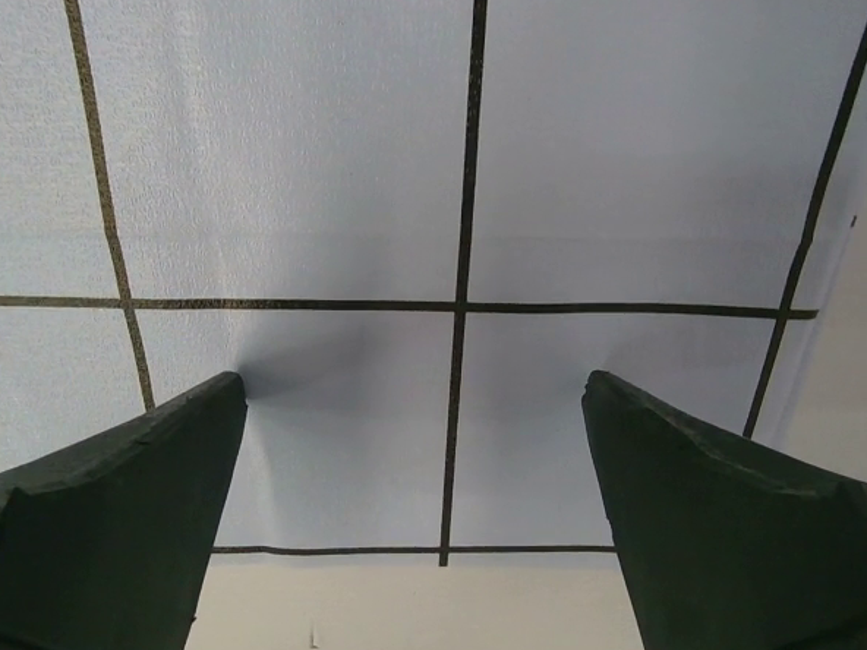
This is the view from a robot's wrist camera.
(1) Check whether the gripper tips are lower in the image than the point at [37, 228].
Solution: Yes.
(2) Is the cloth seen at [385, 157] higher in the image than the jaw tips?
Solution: Yes.
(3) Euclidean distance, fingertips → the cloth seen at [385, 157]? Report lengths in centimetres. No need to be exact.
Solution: 6 cm.
